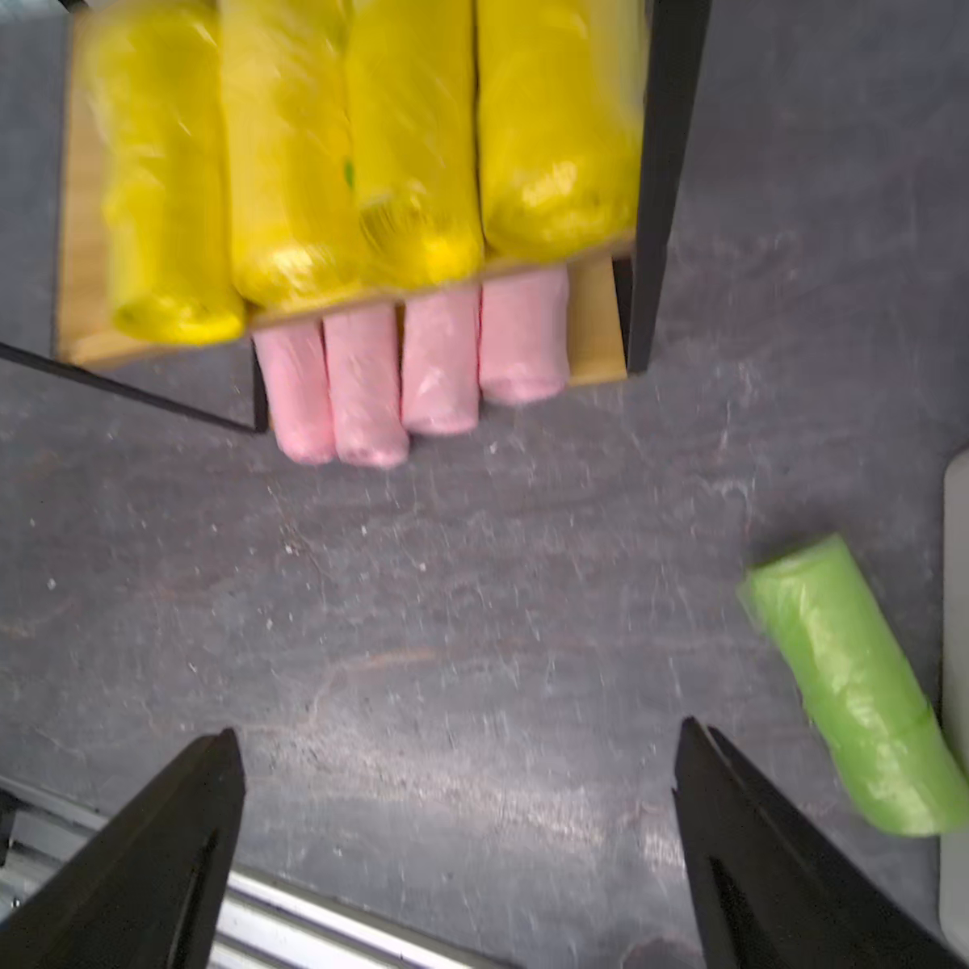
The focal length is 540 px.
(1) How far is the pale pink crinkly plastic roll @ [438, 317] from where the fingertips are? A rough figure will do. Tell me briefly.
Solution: Straight-line range from the fingertips to the pale pink crinkly plastic roll @ [438, 317]: 29 cm.
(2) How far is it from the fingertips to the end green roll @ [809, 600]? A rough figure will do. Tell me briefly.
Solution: Straight-line range from the fingertips to the end green roll @ [809, 600]: 27 cm.
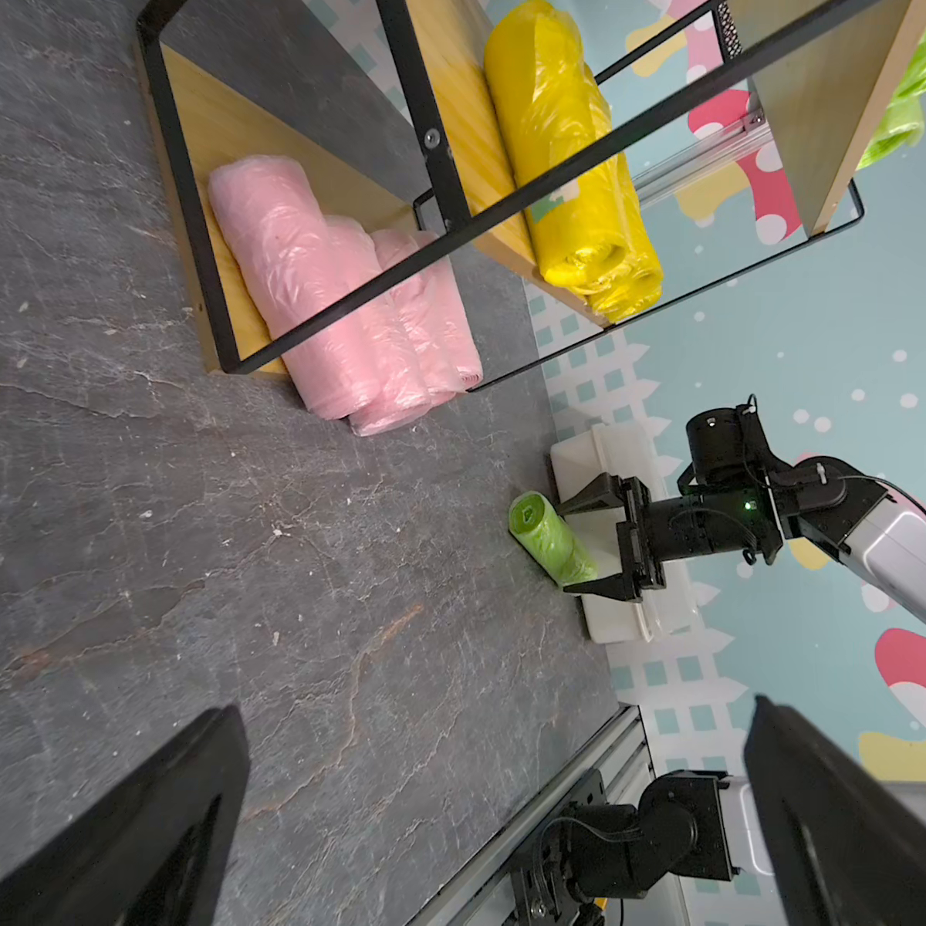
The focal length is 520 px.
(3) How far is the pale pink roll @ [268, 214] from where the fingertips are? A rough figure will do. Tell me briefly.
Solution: Straight-line range from the fingertips to the pale pink roll @ [268, 214]: 30 cm.
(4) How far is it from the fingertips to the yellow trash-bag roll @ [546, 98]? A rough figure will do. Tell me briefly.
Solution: Straight-line range from the fingertips to the yellow trash-bag roll @ [546, 98]: 28 cm.
